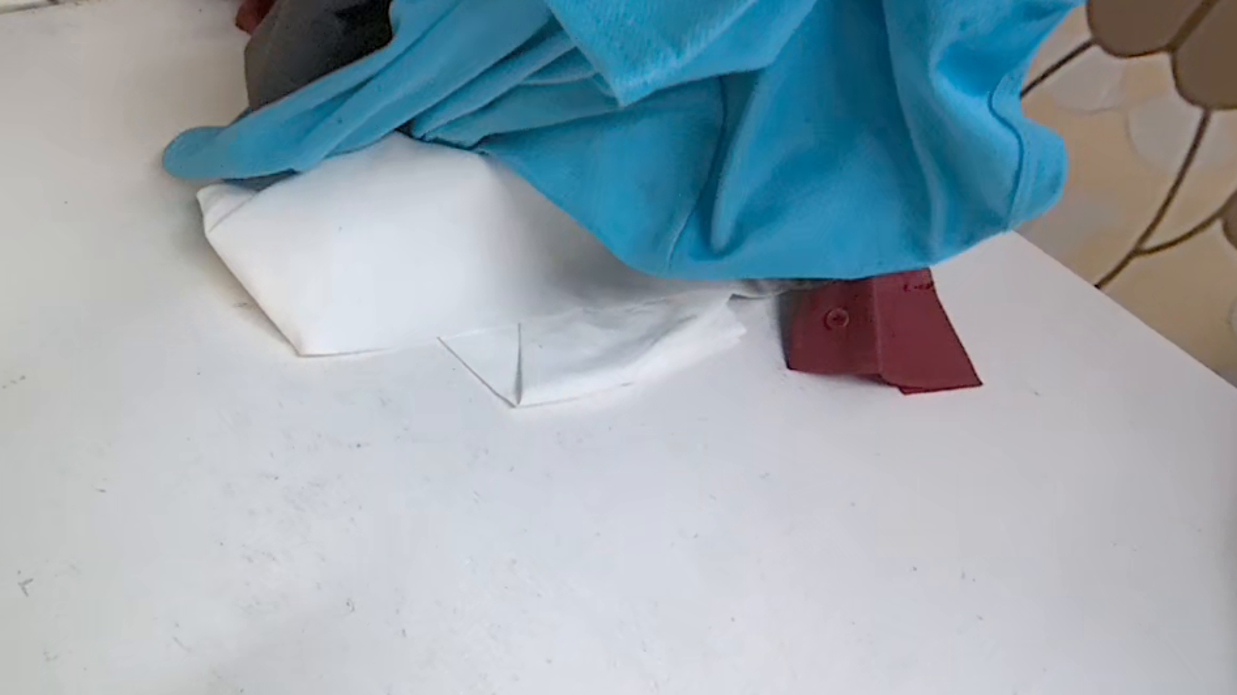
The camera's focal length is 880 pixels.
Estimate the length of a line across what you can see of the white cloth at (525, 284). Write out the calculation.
Real size ≈ 28.0 cm
Opposite edges: (201, 209), (741, 335)
Apparent size = √((741 − 201)² + (335 − 209)²) = 555 px
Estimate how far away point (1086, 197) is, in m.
0.674
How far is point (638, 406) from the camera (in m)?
0.422
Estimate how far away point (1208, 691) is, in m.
0.405
